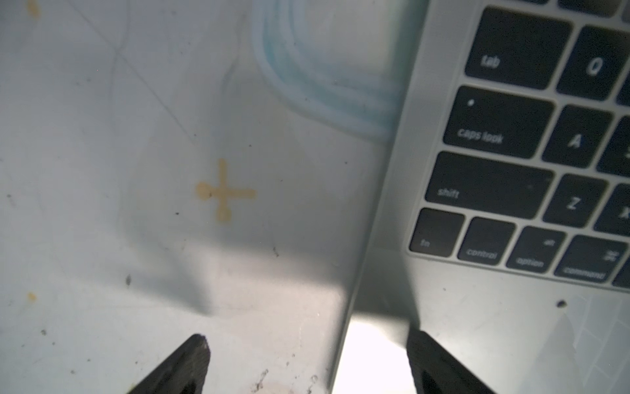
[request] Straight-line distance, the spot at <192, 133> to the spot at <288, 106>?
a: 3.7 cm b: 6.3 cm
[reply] a
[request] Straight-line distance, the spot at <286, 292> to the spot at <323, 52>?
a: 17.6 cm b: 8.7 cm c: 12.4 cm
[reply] b
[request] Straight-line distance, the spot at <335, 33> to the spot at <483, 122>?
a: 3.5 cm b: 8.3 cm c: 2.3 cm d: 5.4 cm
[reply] d
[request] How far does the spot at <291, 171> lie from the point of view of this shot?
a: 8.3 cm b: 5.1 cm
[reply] a
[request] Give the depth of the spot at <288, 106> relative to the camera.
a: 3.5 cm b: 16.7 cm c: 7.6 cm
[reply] c
